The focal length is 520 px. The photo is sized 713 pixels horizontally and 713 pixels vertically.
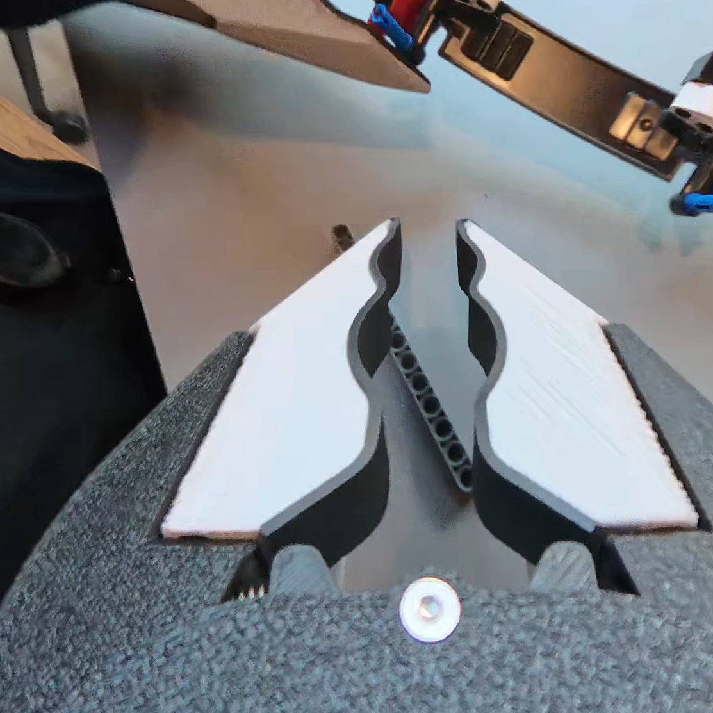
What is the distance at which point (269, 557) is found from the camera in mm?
69

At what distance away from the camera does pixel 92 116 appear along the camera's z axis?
9.92 inches

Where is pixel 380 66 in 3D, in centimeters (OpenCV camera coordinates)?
(0.7, -8.9, 14.5)

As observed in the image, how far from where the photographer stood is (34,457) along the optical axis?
0.563ft

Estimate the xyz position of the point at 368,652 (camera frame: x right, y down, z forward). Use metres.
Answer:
(0.002, 0.027, 0.054)

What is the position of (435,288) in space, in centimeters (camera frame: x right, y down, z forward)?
(2.9, -2.6, 18.2)

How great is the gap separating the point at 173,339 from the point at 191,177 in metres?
0.072

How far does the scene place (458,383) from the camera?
0.172m

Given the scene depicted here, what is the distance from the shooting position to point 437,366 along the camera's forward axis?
0.175m

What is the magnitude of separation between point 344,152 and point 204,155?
6.4 centimetres

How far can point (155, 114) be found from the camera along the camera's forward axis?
0.241 metres

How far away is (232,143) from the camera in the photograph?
0.225 meters

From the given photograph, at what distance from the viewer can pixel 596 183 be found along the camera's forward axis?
0.172 meters

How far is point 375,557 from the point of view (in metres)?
0.168
